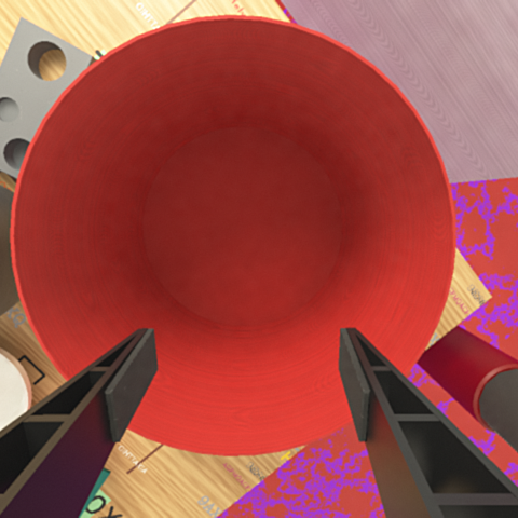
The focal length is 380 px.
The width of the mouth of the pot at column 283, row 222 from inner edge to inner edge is 25 centimetres.
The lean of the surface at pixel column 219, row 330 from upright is 7°.
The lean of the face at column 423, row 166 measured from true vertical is 4°.
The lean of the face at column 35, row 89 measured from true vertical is 90°.
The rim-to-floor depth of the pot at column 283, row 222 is 19 centimetres.
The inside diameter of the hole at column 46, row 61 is 4 centimetres.
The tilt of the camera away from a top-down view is 9°.
